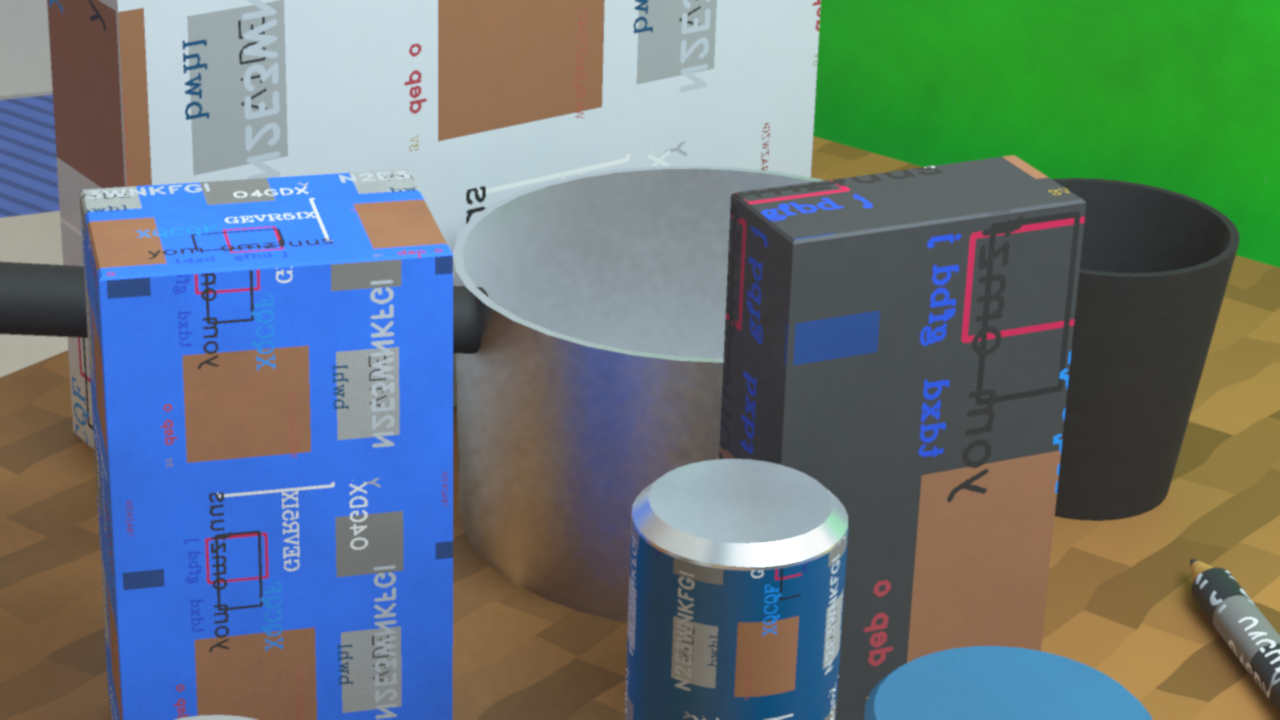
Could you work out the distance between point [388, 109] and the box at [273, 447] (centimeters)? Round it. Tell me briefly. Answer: Best guess: 25 cm.
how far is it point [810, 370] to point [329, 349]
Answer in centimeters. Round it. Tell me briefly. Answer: That's roughly 13 cm.
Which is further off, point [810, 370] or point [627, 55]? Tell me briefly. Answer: Point [627, 55] is the farther one.
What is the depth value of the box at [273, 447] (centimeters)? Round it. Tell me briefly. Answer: Around 75 cm.
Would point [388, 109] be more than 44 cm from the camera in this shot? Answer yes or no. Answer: Yes.
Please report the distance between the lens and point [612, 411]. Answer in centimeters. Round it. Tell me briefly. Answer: 87 cm from the camera.
